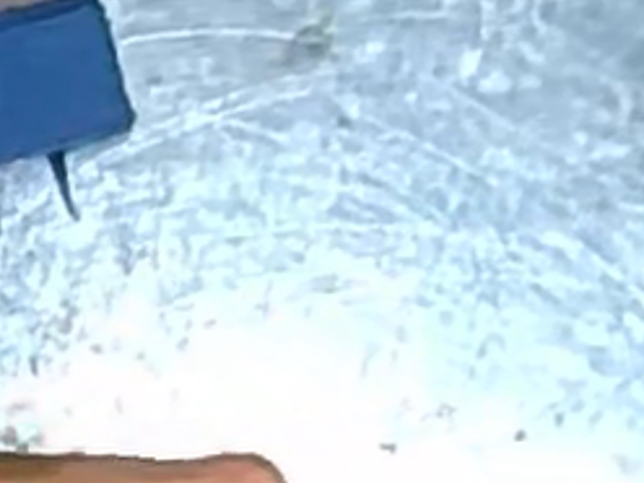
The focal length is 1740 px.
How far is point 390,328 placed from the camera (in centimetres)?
41.5

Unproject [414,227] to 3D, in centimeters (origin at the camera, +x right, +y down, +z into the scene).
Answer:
(2.1, -0.4, 41.9)

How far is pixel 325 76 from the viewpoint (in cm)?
42.3

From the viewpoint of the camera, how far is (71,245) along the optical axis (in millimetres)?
407

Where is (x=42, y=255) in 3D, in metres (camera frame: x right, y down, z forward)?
(-0.065, 0.004, 0.407)

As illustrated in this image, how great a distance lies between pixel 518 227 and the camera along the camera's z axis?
422 millimetres

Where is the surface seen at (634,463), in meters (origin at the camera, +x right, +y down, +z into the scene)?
(0.070, 0.050, 0.415)

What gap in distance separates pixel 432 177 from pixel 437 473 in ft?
0.226

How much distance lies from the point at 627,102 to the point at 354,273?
7.8cm

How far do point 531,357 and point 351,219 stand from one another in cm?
5.2

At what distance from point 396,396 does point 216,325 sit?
0.044 meters

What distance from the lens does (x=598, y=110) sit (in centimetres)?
43.0

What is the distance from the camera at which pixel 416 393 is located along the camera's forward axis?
413mm

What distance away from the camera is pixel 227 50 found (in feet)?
1.388

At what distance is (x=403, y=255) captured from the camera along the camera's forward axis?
41.8 centimetres

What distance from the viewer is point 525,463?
0.413 metres
